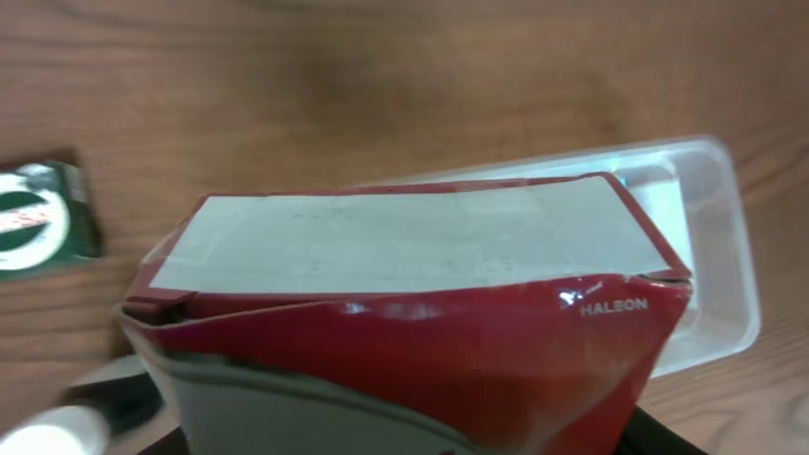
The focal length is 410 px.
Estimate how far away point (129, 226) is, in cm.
27.3
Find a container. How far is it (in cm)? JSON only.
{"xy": [675, 175], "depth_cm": 29.4}
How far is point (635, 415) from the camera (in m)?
0.06
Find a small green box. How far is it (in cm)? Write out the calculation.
Pixel: (48, 233)
Endpoints: (28, 163), (51, 266)
Size in pixels = sqrt((51 - 28)^2 + (266 - 163)^2) = 106 px
Physical size ≈ 6.4 cm
Distance from the camera = focal length * physical size / size in pixels = 410 * 6.4 / 106 = 24.8 cm
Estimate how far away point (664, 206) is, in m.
0.29
